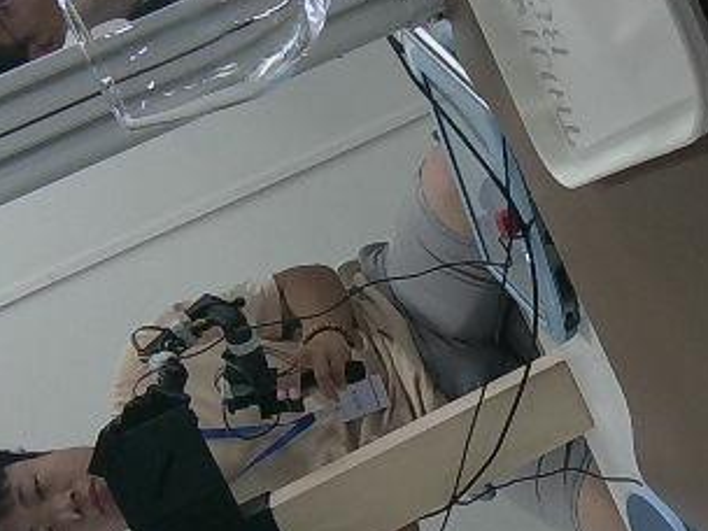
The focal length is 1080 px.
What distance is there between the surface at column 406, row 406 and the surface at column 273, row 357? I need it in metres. 0.253
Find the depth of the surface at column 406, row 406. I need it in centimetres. 164.9
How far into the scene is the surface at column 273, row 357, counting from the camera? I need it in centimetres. 150.7
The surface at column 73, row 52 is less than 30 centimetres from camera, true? No
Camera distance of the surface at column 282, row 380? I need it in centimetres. 145.2
